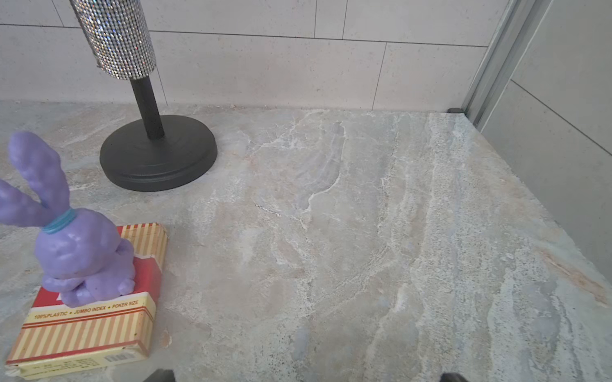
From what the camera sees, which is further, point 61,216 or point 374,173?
point 374,173

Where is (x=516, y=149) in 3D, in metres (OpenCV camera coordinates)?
(0.289, -0.051, 0.381)

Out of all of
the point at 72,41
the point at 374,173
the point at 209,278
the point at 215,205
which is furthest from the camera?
the point at 72,41

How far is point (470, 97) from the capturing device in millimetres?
442

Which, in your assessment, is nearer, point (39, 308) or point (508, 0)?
point (39, 308)

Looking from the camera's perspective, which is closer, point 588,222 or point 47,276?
point 47,276

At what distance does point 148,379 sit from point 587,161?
1.364 ft

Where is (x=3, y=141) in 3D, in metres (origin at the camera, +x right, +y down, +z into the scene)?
(-0.343, -0.051, 0.322)

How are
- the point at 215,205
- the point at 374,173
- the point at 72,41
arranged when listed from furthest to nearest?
the point at 72,41
the point at 374,173
the point at 215,205

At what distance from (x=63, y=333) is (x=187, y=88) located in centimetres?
31.9

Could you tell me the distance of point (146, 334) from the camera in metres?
0.164

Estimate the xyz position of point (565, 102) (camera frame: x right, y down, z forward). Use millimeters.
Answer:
(298, -93, 324)

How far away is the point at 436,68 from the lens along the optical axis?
0.420 meters

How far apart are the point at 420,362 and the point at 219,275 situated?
149 mm

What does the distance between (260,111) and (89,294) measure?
27.9 cm

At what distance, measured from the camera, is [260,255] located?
218 mm

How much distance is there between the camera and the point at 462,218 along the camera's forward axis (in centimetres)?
25.5

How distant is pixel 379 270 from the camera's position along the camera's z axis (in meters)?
0.212

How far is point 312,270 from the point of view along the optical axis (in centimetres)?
21.0

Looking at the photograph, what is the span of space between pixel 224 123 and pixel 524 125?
15.51 inches

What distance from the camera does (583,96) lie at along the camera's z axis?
1.003 ft

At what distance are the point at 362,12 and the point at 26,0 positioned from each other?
1.309 ft

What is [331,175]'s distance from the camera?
0.295 metres
